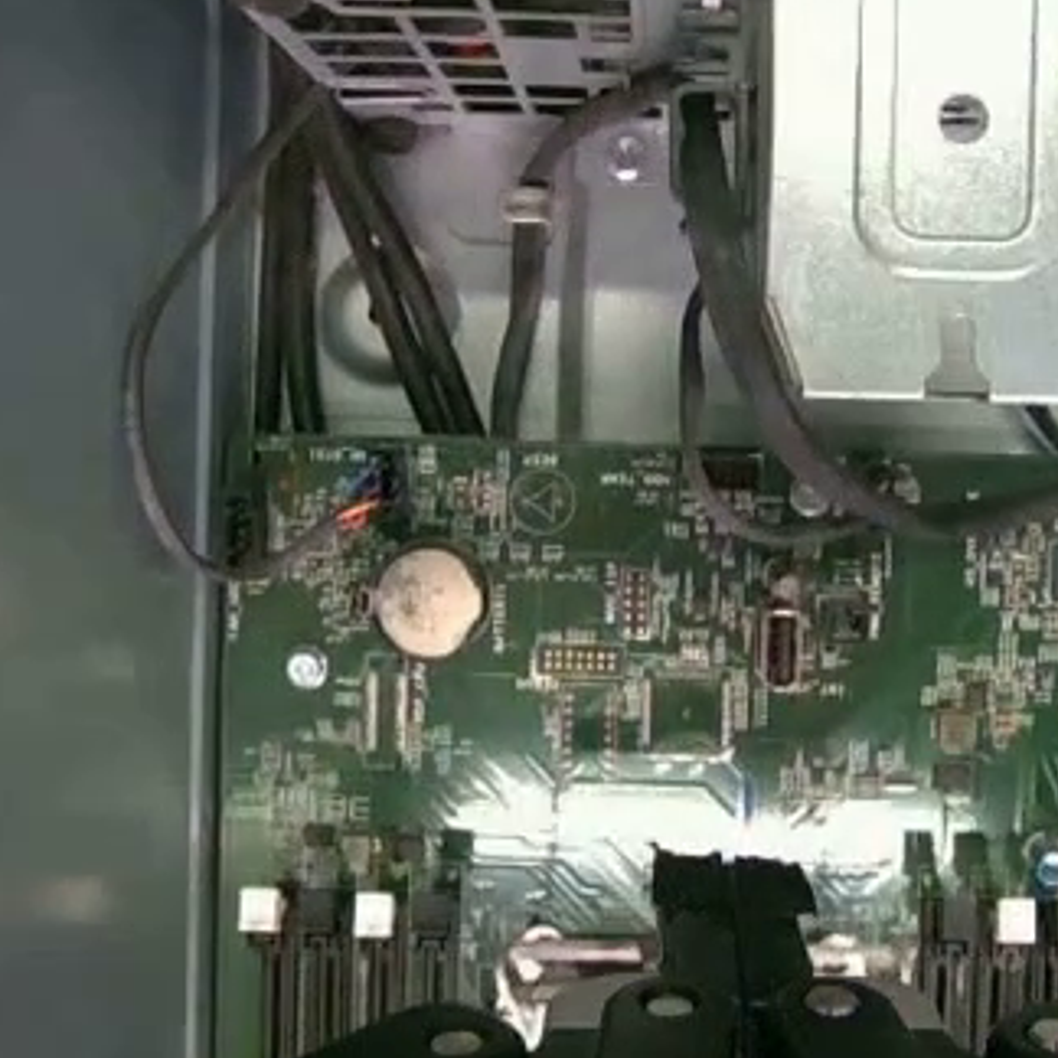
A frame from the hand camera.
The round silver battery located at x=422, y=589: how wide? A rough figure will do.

2 cm.

